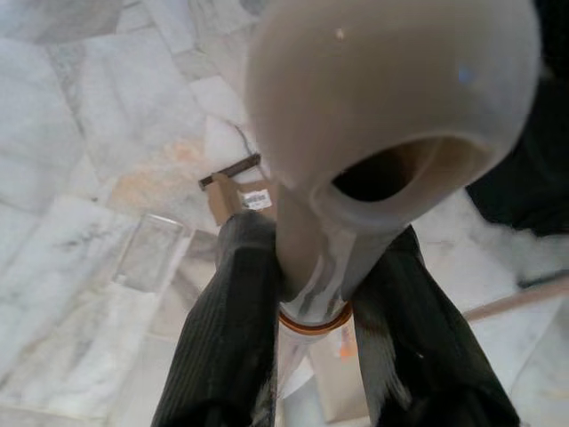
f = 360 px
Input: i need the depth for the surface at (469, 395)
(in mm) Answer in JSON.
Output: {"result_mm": 66}
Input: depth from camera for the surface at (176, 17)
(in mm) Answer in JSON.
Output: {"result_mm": 1152}
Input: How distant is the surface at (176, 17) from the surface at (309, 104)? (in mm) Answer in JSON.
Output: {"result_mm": 1284}
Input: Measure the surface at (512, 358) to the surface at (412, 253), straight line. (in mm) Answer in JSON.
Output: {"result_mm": 1042}
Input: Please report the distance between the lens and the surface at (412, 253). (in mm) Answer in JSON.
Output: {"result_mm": 80}
